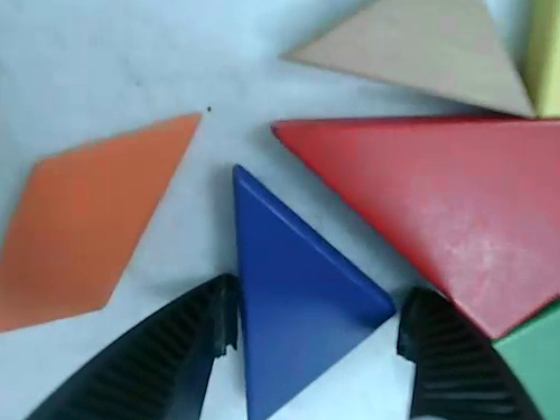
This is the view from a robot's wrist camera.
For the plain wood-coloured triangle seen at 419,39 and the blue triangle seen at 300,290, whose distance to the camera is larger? blue triangle
